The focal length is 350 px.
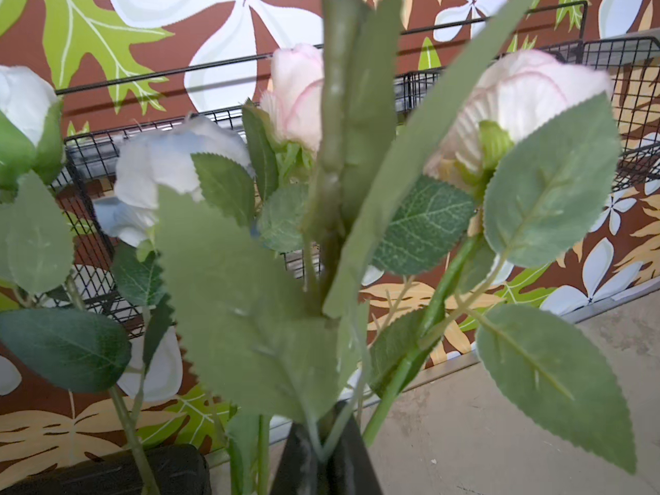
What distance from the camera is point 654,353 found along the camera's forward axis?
50.9 centimetres

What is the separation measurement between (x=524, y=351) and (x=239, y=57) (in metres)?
0.328

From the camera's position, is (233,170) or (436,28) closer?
(233,170)

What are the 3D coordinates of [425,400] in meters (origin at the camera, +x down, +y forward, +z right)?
(0.199, 0.503, 0.133)

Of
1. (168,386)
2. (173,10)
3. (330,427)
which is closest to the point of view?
(330,427)

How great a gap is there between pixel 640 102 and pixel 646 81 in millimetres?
26

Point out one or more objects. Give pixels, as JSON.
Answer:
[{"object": "green stem", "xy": [333, 145]}]

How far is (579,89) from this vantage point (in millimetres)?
139

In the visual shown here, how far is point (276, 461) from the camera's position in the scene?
45.8 centimetres

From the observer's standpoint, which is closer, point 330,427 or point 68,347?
point 330,427

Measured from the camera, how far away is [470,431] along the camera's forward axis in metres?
0.455

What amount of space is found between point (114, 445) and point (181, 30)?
18.62 inches

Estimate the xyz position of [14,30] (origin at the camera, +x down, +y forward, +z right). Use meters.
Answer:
(-0.167, 0.268, -0.259)

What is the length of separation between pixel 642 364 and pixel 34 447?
0.795 metres

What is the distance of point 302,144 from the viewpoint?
0.202 metres

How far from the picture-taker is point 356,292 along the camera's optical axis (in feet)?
0.259

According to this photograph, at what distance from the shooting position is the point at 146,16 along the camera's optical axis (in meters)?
0.291

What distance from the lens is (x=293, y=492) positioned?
0.067m
